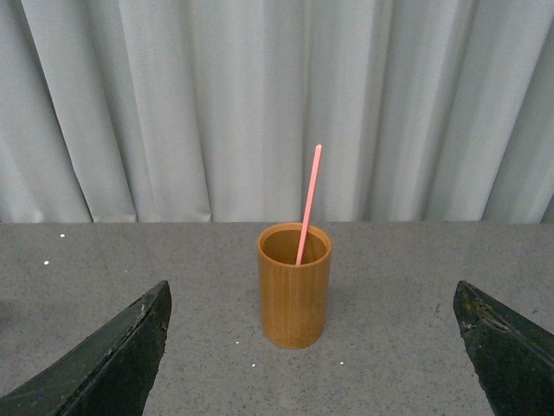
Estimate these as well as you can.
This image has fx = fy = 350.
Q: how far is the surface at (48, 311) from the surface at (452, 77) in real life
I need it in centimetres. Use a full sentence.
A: A straight line from the surface at (452, 77) to the surface at (48, 311) would be 70.7 centimetres long.
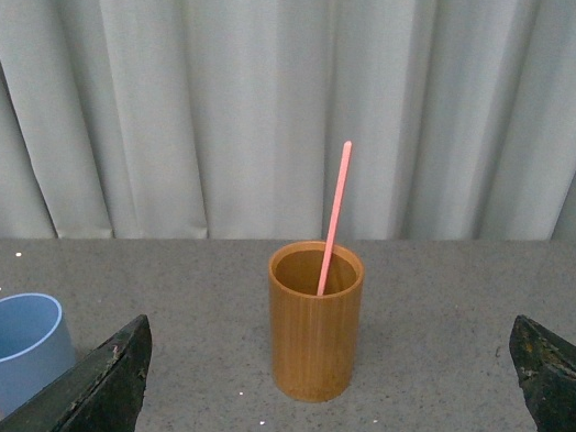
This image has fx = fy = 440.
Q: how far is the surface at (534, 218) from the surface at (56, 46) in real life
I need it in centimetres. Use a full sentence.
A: A straight line from the surface at (56, 46) to the surface at (534, 218) would be 69.2 centimetres long.
